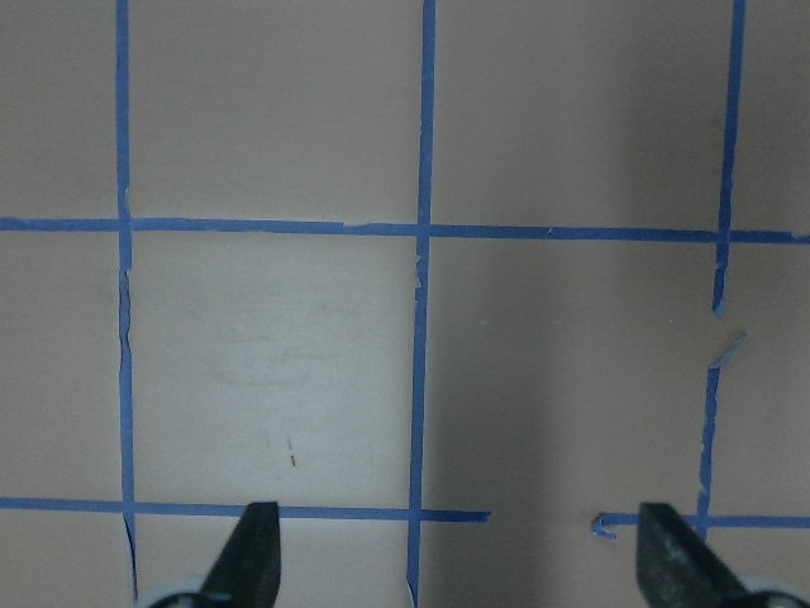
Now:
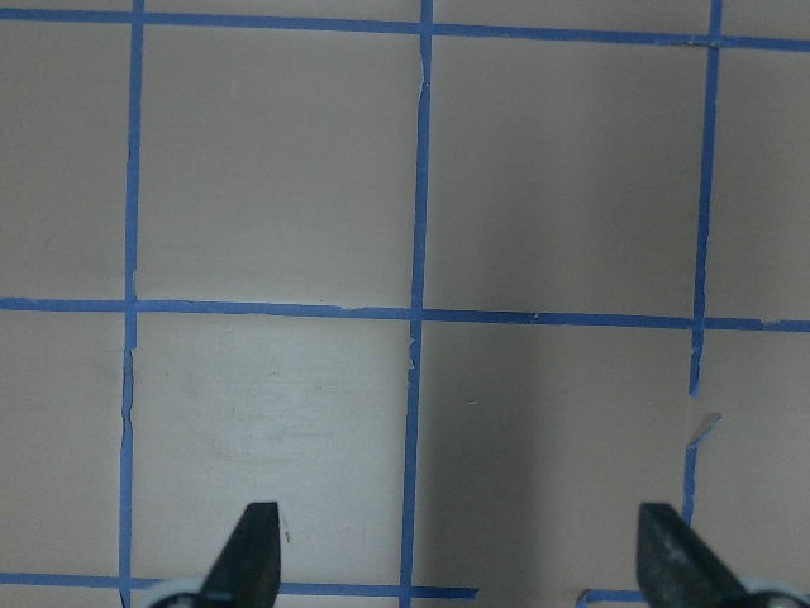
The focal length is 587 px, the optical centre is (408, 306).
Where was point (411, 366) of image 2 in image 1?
[419, 285]
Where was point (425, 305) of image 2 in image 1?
[433, 221]
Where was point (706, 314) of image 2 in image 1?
[733, 227]
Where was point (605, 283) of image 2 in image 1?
[624, 194]
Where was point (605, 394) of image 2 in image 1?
[623, 312]
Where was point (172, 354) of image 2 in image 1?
[169, 273]
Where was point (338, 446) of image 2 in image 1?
[343, 368]
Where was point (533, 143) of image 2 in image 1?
[548, 42]
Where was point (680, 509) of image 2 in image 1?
[700, 432]
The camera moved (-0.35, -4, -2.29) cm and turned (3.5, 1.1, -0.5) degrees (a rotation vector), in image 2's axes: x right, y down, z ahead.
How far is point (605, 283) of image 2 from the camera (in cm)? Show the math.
Same point in image 1: (624, 194)
Lens distortion: small
Corrected for the turn = (624, 194) rotated by (-3.5, -1.1, 0.5) degrees = (610, 233)
Disparity in y = 233 - 283 = -50 px
Pixels from centre = 233 - 306 = -73 px
Depth = (focal length × move down - pixels from centre × move ahead) / disparity = (587 × (-4) - (-73) × (-2.29)) / (-50) = (-2348 - 167.17) / (-50) = -2515.17 / (-50) = 50.3 cm
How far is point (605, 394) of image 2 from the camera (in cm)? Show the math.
Same point in image 1: (623, 312)
Lens distortion: small
Corrected for the turn = (623, 312) rotated by (-3.5, -1.1, 0.5) degrees = (611, 350)
Disparity in y = 350 - 394 = -44 px
Pixels from centre = 350 - 306 = 44 px
Depth = (focal length × move down - pixels from centre × move ahead) / disparity = (587 × (-4) - 44 × (-2.29)) / (-44) = (-2348 - (-100.76)) / (-44) = -2247.24 / (-44) = 51.1 cm
